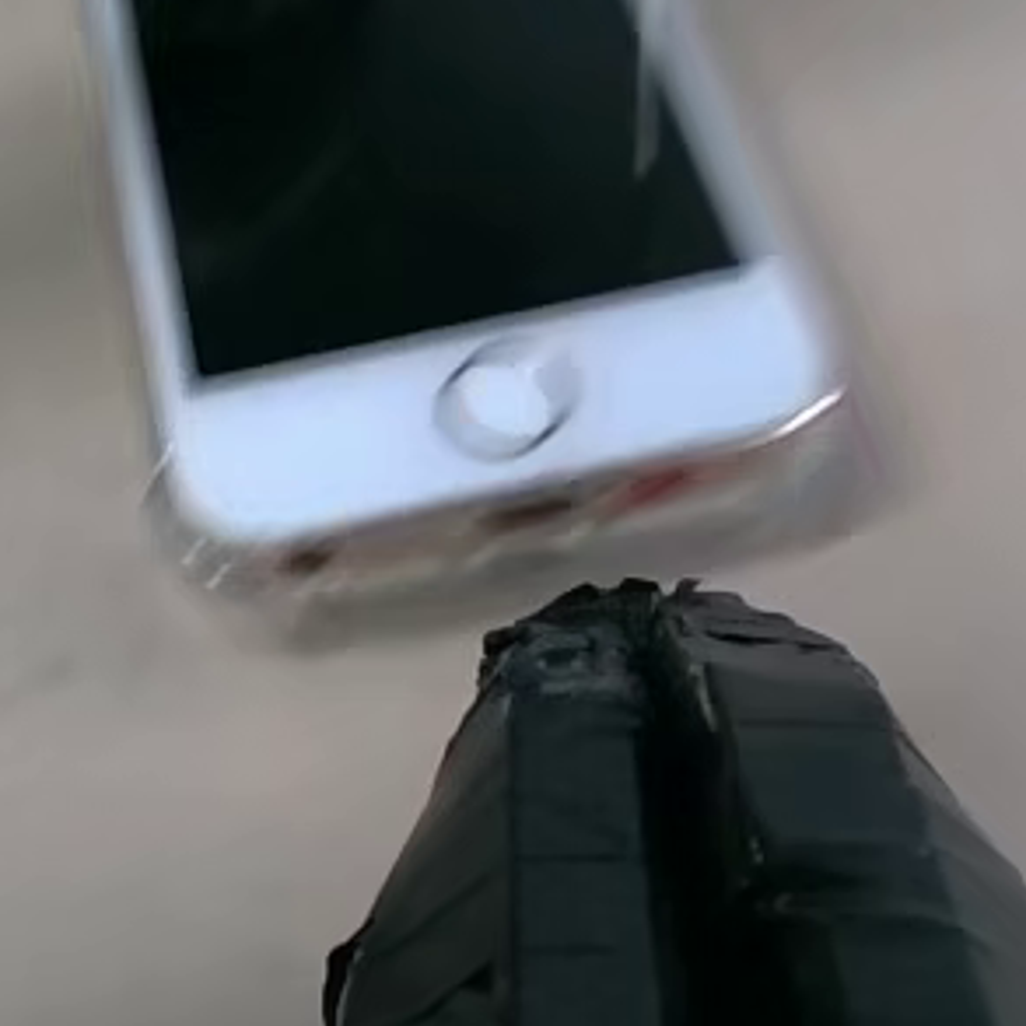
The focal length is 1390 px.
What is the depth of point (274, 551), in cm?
11.6
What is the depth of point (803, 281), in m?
0.133
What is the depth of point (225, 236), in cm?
12.6
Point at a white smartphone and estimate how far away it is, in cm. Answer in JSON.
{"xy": [520, 344], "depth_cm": 12.1}
